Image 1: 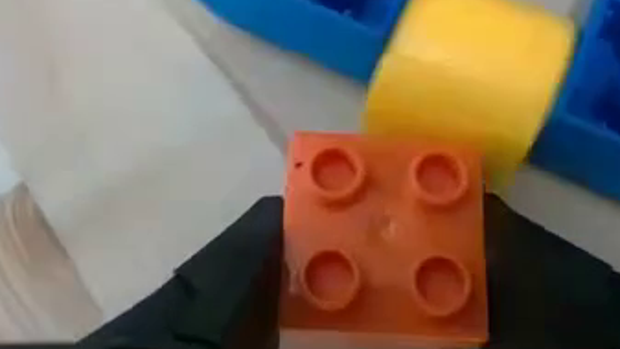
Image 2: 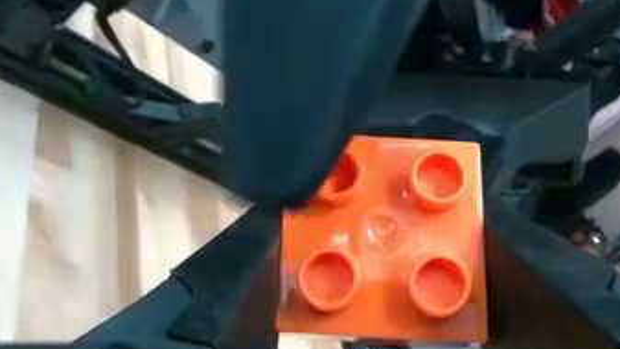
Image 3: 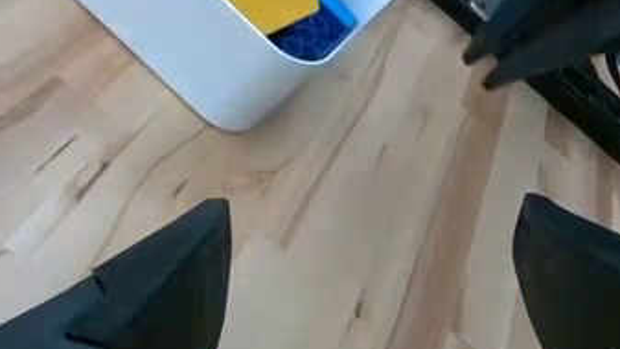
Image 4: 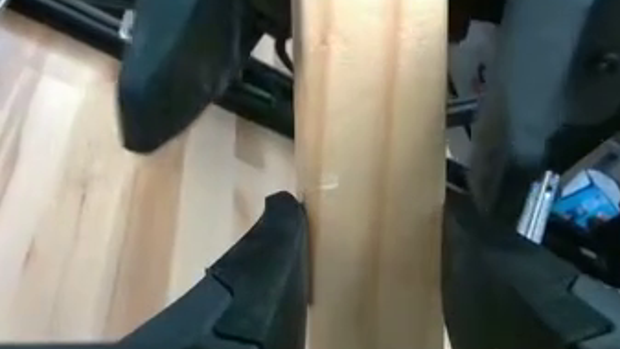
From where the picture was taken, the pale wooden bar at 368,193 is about 10.2 cm away.
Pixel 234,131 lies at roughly 52.7 cm from the camera.
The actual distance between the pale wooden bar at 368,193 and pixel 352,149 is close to 0.8 cm.
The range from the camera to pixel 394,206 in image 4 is 10.3 cm.
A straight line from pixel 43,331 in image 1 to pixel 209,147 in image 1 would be 4.4 cm long.
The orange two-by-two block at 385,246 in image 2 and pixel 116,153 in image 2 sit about 41.4 cm from each other.
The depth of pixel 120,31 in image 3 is 32.8 cm.
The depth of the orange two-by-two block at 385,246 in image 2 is 9.2 cm.
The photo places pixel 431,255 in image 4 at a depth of 10.5 cm.
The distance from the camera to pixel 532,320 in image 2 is 7.8 cm.
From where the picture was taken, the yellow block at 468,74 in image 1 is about 10.0 cm away.
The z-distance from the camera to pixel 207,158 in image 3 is 32.9 cm.
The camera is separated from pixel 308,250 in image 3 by 33.5 cm.
